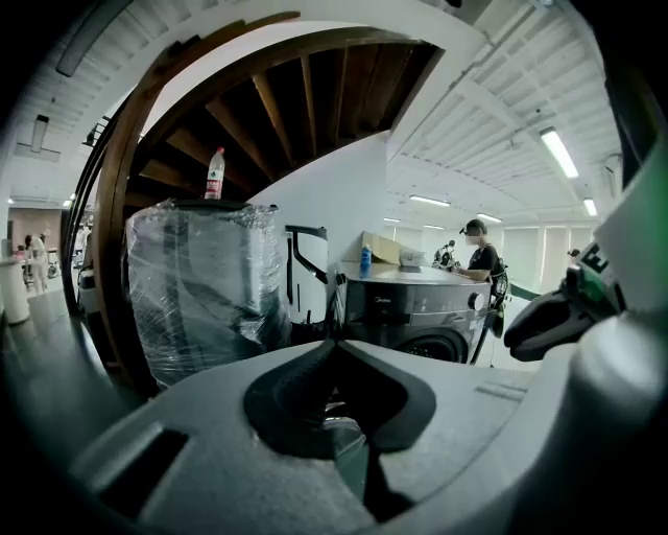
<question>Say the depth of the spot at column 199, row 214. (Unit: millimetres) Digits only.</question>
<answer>379</answer>
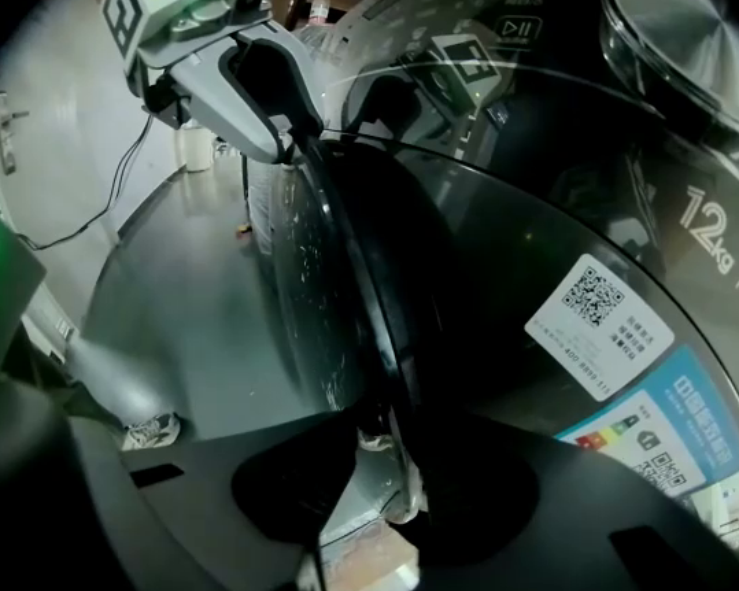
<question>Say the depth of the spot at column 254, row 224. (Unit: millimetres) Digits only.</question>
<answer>899</answer>
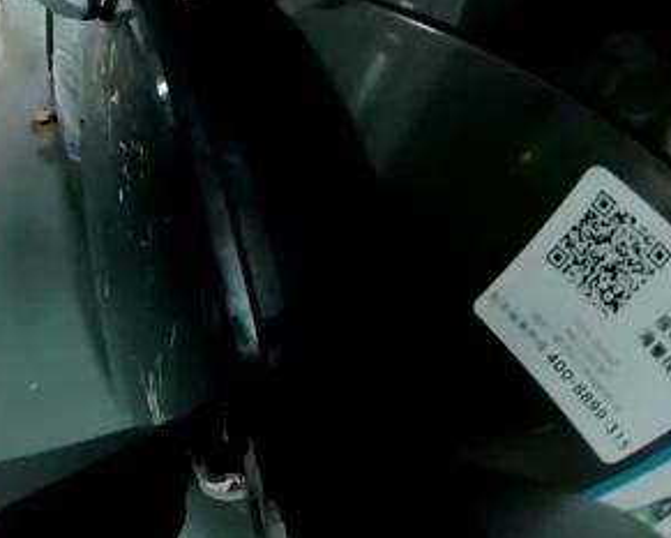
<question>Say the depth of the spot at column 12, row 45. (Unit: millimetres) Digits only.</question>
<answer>1497</answer>
